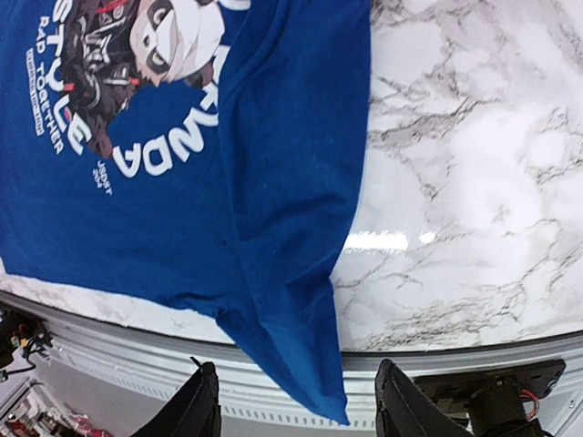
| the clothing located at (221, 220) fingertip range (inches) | 6.2 |
